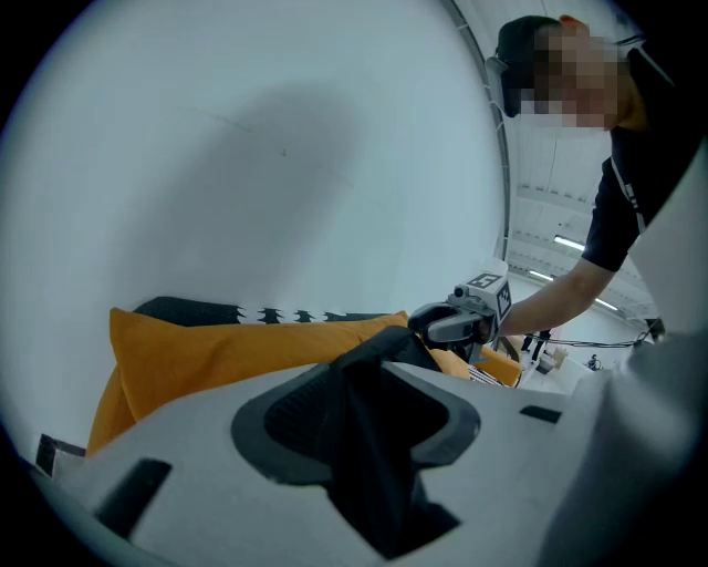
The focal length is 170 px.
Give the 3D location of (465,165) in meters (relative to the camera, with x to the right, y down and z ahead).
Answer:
(0.635, -0.675, 0.729)

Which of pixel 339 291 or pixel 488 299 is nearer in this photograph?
pixel 488 299

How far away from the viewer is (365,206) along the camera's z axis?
381mm

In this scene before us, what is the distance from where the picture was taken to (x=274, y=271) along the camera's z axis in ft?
0.954

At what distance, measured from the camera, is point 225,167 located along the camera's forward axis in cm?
18.3

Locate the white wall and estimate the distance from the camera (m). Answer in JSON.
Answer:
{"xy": [277, 144], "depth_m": 0.219}

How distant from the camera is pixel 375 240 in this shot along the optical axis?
435 mm

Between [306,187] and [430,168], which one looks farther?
[430,168]

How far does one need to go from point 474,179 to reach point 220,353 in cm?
142.7

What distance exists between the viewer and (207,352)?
13.0 cm

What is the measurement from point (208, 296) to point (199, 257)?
0.209 ft

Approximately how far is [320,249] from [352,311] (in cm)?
19.9

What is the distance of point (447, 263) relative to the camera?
2.809 ft

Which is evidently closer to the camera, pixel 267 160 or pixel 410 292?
pixel 267 160

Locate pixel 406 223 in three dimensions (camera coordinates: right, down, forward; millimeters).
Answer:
(170, -195, 505)

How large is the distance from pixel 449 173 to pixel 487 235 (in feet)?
4.639

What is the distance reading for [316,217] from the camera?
31.3cm

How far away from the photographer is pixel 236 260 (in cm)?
24.1
